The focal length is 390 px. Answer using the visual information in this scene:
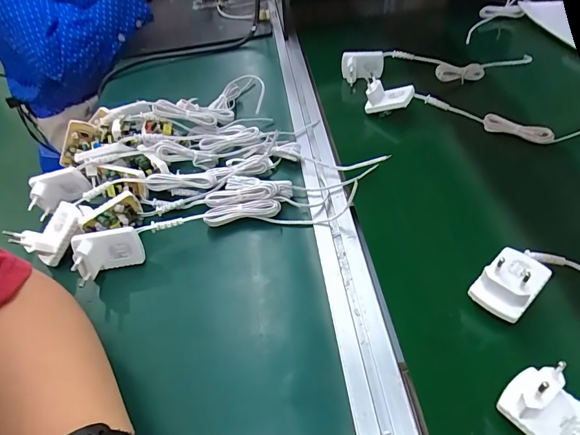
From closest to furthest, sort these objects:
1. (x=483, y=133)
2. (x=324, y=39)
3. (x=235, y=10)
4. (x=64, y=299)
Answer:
(x=64, y=299)
(x=483, y=133)
(x=235, y=10)
(x=324, y=39)

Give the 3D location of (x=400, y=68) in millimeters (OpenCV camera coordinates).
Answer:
(163, -220, 577)

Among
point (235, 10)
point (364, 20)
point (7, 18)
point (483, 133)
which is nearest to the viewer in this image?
point (483, 133)

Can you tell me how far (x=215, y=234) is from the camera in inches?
15.86

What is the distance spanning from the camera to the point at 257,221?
40.6 centimetres

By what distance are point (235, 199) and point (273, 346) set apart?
161mm

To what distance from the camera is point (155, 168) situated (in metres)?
0.437

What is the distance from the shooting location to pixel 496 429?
0.273 metres

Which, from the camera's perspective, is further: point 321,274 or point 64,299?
point 321,274

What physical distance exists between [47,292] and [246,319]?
15.1cm

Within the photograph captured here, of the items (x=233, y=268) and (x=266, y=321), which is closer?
(x=266, y=321)

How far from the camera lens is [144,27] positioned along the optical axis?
0.778 m

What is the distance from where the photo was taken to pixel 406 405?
268mm

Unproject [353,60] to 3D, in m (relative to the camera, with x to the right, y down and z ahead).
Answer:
(0.094, -0.231, 0.575)

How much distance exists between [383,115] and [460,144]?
0.107 meters

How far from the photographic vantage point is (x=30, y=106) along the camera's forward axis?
1.004 meters

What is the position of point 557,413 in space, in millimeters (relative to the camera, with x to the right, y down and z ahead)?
(166, 121, 242)

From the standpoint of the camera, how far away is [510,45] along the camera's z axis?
30.43 inches

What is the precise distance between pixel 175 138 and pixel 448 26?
850mm

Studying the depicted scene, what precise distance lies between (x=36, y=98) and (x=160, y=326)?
2.974 ft

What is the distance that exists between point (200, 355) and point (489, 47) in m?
0.789

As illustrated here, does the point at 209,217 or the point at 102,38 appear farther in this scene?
the point at 102,38

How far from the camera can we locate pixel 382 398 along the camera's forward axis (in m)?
0.273
